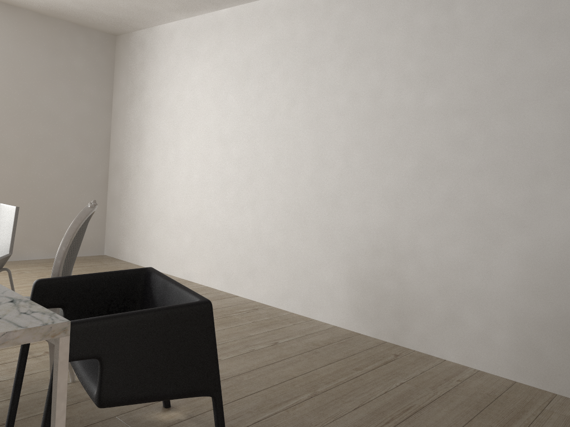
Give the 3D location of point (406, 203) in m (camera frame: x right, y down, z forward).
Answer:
(0.75, -0.06, 3.06)

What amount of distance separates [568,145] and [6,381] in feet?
9.42

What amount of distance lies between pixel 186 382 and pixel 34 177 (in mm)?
4059

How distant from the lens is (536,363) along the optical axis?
2.57 meters

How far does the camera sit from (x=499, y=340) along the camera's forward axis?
2.69 meters

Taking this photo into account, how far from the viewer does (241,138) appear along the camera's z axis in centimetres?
402

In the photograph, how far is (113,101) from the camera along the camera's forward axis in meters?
5.33

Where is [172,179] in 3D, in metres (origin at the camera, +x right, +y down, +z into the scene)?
(-1.06, -0.32, 4.64)

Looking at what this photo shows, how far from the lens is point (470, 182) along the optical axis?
2.80m

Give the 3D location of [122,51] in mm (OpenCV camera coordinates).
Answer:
(-1720, -1715, 5216)

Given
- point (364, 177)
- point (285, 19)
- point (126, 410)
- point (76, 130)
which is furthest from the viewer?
point (76, 130)

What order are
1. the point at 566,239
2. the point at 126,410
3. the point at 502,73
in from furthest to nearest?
1. the point at 502,73
2. the point at 566,239
3. the point at 126,410

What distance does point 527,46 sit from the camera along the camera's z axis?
2.60 meters

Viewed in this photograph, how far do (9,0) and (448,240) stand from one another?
4.26m

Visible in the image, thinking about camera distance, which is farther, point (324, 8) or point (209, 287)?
point (209, 287)

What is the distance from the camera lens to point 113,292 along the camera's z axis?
1.86m

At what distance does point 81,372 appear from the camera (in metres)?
1.54

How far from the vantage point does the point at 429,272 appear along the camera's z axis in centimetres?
296

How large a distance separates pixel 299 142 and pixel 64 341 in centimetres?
262

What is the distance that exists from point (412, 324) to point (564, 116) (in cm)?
144

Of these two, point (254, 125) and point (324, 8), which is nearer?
point (324, 8)

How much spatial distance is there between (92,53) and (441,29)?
12.2ft

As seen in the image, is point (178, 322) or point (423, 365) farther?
point (423, 365)
